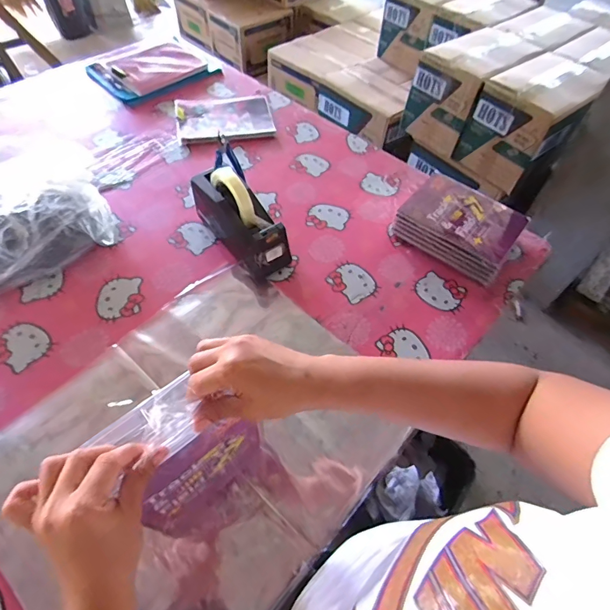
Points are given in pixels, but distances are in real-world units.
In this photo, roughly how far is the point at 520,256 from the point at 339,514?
55.7 cm

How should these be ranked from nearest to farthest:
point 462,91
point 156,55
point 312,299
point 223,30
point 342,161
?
1. point 312,299
2. point 342,161
3. point 156,55
4. point 462,91
5. point 223,30

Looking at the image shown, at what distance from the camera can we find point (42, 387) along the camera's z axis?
0.57 m

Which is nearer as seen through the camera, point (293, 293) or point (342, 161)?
point (293, 293)

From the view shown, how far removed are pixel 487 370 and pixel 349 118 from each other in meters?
1.76

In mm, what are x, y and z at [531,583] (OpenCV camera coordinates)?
(114, 140, 203)

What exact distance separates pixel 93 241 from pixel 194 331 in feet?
0.84

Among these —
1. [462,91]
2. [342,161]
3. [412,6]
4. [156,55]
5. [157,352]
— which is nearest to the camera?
[157,352]

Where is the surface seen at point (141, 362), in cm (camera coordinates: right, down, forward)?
(-24.1, 8.5, 59.7)

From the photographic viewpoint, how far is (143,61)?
40.62 inches

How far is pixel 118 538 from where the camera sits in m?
0.28

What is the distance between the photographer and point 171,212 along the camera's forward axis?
0.78 metres

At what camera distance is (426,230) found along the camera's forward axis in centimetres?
71.2

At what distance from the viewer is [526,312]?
1.65 metres

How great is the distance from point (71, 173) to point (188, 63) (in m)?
0.54

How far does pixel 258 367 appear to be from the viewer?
31.9 cm

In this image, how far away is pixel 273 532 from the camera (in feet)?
1.58

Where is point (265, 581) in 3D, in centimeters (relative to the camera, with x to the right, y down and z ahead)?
(-4.5, 31.2, 45.6)

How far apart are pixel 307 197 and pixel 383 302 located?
0.955 feet

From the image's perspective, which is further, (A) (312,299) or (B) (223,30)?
(B) (223,30)

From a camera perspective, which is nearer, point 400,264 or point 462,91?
point 400,264

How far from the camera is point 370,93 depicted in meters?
1.86

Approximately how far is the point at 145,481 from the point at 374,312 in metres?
0.44
